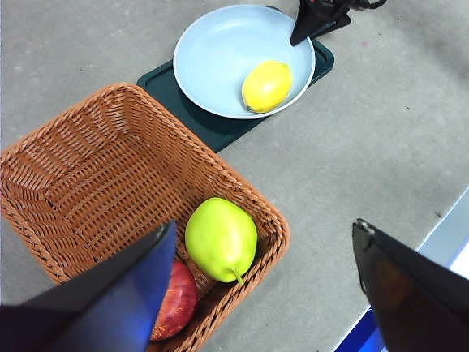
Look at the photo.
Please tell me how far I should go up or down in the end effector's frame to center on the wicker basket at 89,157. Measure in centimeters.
9.0 centimeters down.

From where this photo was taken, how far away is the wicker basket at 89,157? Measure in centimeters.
46.1 centimeters.

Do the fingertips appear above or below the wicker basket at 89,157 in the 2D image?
Below.

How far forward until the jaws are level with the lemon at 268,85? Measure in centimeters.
36.4 centimeters.

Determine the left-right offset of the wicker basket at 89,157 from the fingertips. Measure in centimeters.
21.9 centimeters to the left.

